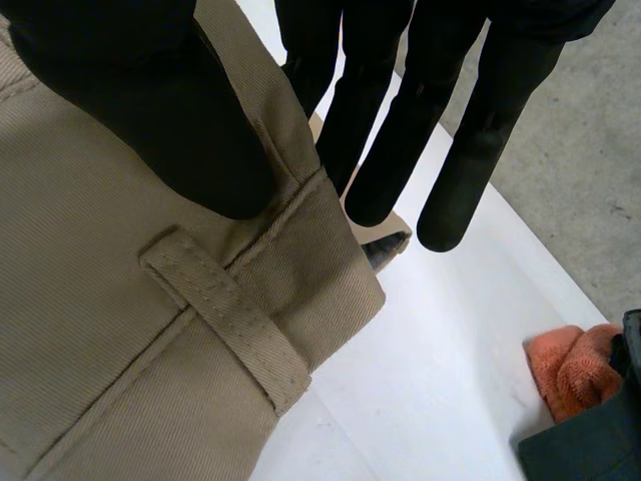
distance camera point (531, 447)
Tell me briefly.
Approximately 25.1 centimeters.
Compared with point (559, 176), is point (487, 229) closer to the camera?
Yes
What depth does the camera see point (609, 267) at? Tell me briefly.
Depth: 58.0 centimeters.
Estimate how far point (531, 447) lies from point (487, 229) in the physical scene. Tell me briefly.
~28.2 centimeters
Between point (455, 396) and point (532, 416), which is nearer the lens? Tell me briefly.
It looks like point (455, 396) is nearer.
Depth to point (507, 368), please. Tell me briefly.
Roughly 31.9 centimeters from the viewpoint.
